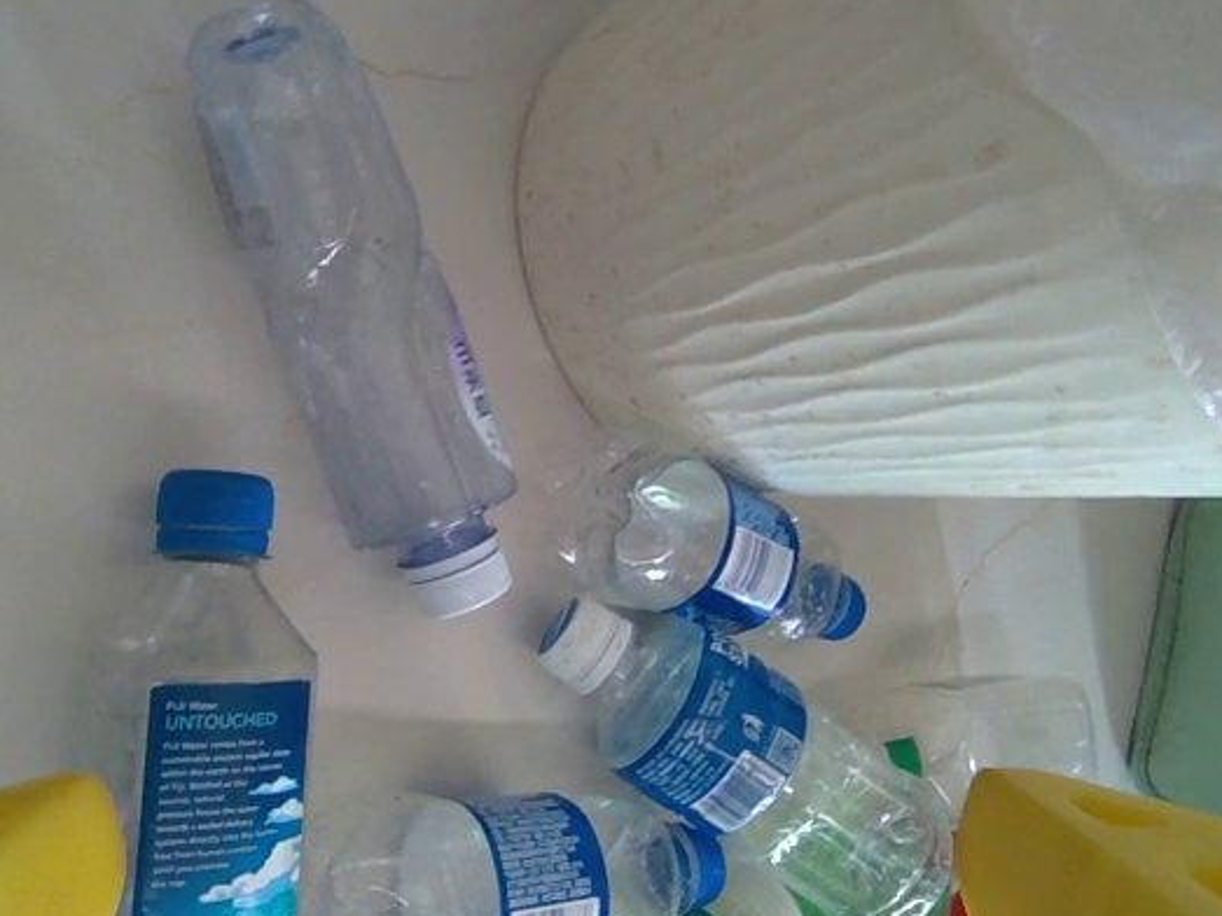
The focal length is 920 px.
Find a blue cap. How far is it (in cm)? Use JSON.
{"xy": [211, 512], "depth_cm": 23.9}
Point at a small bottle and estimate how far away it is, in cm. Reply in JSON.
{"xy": [445, 900], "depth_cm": 25.3}
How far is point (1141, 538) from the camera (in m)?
0.63
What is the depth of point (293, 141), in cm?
25.7
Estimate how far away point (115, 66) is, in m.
0.27
